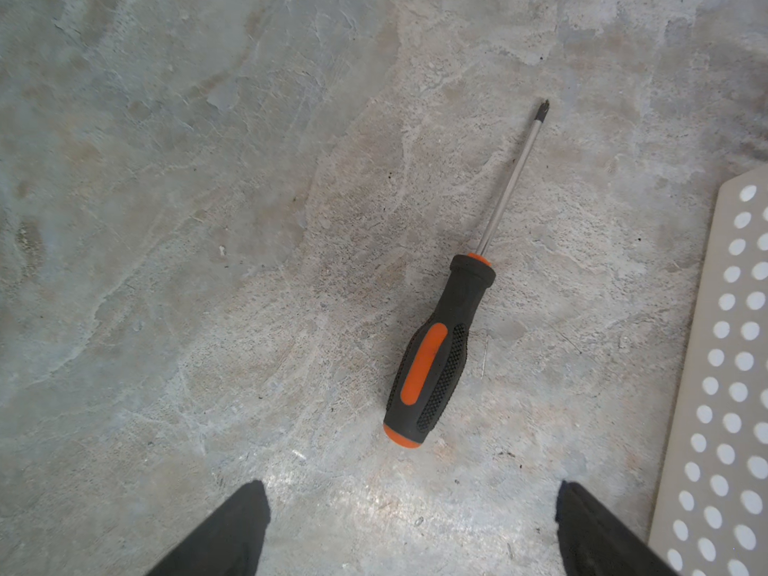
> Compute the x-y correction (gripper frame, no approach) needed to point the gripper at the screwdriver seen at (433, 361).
right: 0.7 centimetres, down: 2.1 centimetres
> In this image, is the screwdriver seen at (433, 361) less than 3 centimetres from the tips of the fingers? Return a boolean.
false
